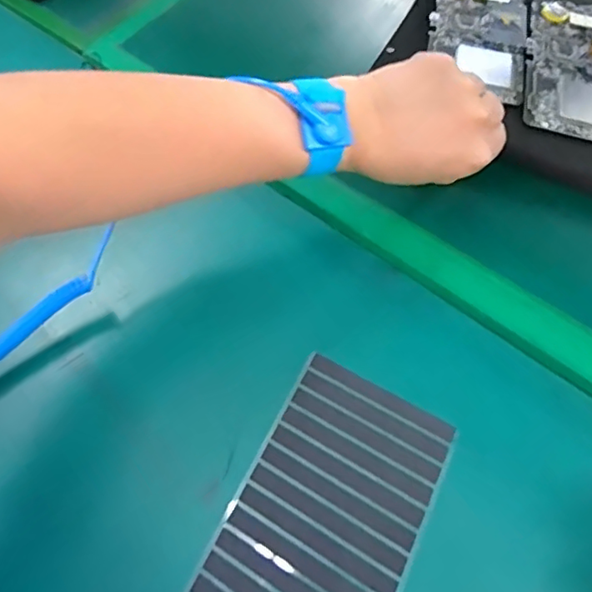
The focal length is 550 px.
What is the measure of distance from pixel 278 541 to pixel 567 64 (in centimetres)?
38.3

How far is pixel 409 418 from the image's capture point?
1.158 feet

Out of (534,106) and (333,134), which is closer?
(333,134)

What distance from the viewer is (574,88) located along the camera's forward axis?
39.9 centimetres

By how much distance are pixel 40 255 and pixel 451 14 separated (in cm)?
37.1

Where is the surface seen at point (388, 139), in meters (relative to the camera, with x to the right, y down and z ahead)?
(0.053, -0.092, 0.314)

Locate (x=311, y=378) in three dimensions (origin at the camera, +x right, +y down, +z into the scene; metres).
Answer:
(0.009, 0.048, 0.362)

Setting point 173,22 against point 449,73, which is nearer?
point 449,73

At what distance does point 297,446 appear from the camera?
34.9 centimetres

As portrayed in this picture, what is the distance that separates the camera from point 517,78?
0.400m

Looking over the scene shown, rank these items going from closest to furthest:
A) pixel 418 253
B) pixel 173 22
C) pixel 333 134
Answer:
pixel 333 134 < pixel 418 253 < pixel 173 22

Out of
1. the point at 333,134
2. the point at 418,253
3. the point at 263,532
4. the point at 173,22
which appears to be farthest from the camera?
the point at 173,22

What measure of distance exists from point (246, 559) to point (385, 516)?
3.07 inches

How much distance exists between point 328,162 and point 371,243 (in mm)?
87

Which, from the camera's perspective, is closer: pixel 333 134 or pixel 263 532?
pixel 333 134

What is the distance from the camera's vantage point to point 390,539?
0.327m

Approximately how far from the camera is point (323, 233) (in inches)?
15.79

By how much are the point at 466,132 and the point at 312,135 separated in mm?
89

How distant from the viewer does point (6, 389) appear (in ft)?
1.200

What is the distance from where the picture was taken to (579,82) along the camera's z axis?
1.320 feet

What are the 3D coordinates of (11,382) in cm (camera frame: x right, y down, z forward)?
(-18.6, 5.3, 36.7)

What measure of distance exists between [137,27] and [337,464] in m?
0.396

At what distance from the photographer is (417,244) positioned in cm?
38.1
